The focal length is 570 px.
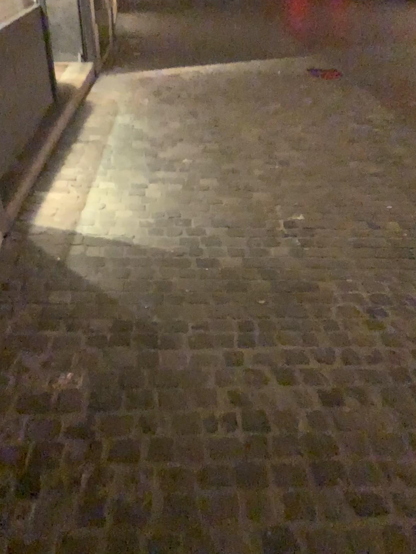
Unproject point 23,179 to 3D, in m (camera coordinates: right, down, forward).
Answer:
(-1.08, -0.57, 3.37)

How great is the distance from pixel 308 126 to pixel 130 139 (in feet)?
4.95

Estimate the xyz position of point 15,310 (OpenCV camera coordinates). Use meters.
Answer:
(-0.75, 0.13, 2.23)

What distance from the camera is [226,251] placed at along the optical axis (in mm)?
2736

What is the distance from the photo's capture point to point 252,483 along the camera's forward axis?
1542 mm

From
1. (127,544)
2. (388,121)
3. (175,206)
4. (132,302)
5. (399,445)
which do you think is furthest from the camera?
(388,121)

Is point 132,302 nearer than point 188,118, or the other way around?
point 132,302

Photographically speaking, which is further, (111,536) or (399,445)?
(399,445)

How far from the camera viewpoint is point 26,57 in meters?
3.83

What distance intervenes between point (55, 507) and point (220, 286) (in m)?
1.23

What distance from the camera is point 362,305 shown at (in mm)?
2368

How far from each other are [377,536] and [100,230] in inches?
77.8

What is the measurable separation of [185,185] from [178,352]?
165 centimetres

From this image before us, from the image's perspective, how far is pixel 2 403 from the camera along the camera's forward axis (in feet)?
5.83

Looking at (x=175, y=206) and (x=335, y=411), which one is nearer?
(x=335, y=411)

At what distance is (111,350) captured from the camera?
204cm

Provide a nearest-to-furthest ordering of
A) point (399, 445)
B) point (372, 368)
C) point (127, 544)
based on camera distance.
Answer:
point (127, 544)
point (399, 445)
point (372, 368)

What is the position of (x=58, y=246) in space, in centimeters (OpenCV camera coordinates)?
(-71, -15, 272)

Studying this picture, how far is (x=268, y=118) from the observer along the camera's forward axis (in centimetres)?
486

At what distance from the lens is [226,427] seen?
67.9 inches

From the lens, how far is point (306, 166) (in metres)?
3.87

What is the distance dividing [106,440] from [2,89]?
7.86 feet

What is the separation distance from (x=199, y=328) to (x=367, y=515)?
940 mm
